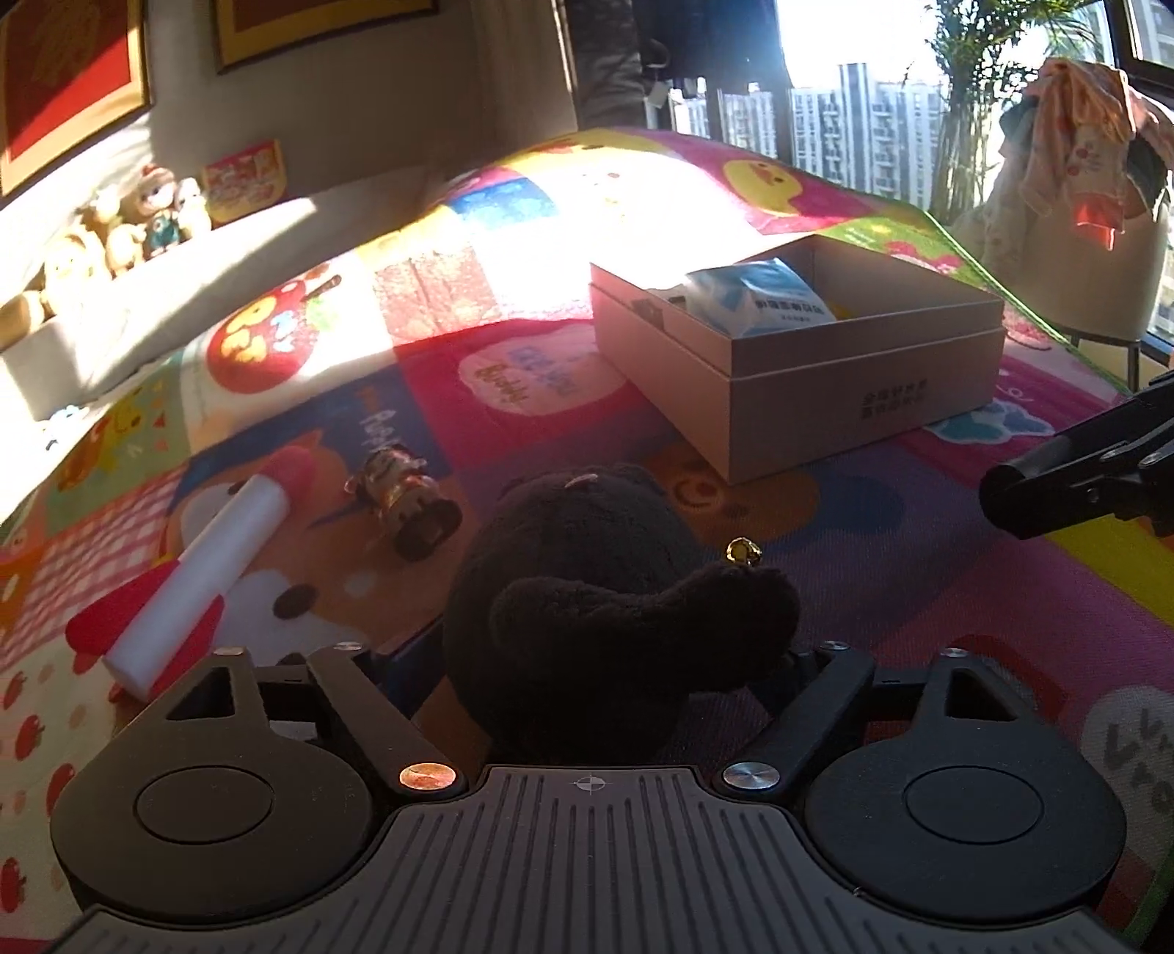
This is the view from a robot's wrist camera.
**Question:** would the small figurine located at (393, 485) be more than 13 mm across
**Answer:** Yes.

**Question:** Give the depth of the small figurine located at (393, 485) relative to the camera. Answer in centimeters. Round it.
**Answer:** The depth is 23 cm.

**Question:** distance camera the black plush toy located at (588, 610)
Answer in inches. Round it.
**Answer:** Maybe 4 in.

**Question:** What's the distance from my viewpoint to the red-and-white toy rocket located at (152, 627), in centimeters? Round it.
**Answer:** The red-and-white toy rocket located at (152, 627) sits about 17 cm away.

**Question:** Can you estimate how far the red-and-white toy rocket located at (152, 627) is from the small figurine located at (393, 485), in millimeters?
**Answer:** Approximately 126 mm.

